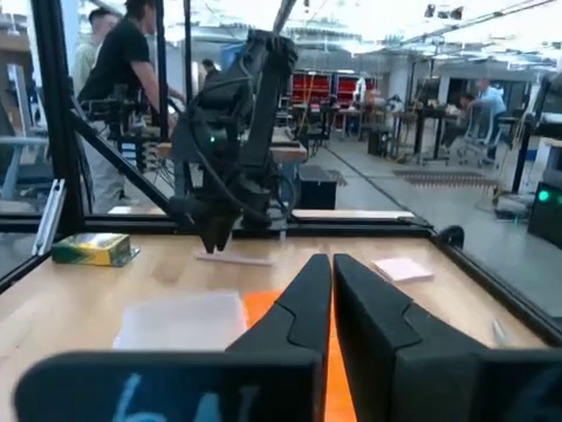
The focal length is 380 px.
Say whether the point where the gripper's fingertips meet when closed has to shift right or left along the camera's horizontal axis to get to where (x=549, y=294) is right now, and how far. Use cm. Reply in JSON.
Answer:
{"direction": "right", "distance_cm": 184.5}

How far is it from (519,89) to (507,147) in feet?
3.493

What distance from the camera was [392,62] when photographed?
532.6 cm

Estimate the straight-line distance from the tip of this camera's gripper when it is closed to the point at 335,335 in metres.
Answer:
0.378

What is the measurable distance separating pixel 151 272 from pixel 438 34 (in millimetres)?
5781

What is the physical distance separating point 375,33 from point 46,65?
17.328 feet

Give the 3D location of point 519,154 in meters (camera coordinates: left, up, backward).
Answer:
(-2.805, 0.667, -4.299)

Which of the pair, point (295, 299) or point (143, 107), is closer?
point (295, 299)

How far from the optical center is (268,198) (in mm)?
624

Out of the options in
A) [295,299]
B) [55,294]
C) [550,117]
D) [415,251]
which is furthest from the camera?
[550,117]

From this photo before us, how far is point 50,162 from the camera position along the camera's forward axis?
757 millimetres

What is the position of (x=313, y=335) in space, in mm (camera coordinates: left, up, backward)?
(-5, -21, -63)

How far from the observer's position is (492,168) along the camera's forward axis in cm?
517.4

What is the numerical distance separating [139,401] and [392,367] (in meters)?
0.043

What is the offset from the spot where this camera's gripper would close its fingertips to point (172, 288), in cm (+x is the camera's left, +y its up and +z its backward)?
(17.6, -9.7, -46.3)

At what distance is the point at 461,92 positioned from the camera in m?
5.326

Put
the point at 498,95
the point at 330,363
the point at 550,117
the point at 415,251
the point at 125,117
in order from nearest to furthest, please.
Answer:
the point at 330,363 → the point at 415,251 → the point at 125,117 → the point at 550,117 → the point at 498,95

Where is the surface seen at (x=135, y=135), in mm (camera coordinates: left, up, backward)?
(886, 460, -2348)

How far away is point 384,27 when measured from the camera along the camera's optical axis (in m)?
5.170

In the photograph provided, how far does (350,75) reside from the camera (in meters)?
5.312

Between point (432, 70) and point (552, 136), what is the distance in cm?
216.8

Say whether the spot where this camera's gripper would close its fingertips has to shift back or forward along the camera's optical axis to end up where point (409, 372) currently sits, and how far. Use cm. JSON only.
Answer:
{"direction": "back", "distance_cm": 5.2}

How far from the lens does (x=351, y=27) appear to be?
16.749ft

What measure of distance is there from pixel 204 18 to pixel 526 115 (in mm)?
3777

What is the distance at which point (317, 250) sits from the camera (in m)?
0.729

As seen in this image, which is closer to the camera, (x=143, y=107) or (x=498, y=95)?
(x=143, y=107)
